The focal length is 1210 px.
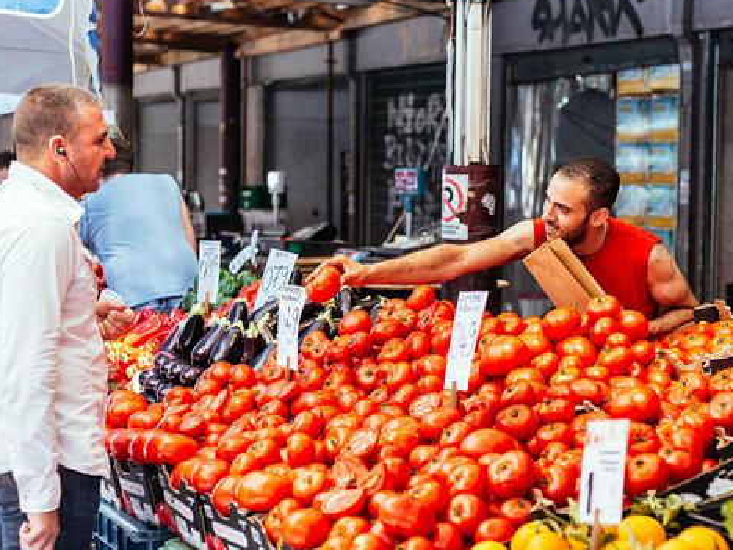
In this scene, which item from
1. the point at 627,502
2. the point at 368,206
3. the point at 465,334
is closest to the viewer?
the point at 627,502

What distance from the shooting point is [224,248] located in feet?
37.6

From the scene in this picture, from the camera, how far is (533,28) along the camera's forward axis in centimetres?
1172

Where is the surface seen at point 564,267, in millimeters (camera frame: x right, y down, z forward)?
(749, -30, 4536)

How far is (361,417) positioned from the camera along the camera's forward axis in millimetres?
3627

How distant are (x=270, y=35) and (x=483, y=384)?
544 inches

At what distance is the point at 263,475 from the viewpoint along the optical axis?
10.7ft

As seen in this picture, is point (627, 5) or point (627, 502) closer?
point (627, 502)

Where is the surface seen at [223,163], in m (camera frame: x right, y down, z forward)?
(-2.08, -1.61, 17.58)

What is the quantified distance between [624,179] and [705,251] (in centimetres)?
116

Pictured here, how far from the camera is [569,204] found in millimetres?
4649

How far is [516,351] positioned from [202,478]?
1015mm

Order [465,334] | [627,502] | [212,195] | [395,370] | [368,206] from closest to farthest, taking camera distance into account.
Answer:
[627,502] → [465,334] → [395,370] → [368,206] → [212,195]

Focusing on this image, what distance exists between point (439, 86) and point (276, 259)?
8.80 m

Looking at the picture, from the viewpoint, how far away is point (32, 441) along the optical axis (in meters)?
3.05

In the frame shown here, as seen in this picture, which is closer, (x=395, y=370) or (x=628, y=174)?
(x=395, y=370)

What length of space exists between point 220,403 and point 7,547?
1.03 metres

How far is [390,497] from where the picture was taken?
286cm

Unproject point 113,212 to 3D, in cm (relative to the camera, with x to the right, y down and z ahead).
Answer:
(-139, -34, 668)

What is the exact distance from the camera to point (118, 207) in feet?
21.9

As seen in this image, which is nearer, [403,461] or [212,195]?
[403,461]

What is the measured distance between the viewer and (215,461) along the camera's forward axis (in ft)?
11.7

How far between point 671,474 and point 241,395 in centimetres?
165
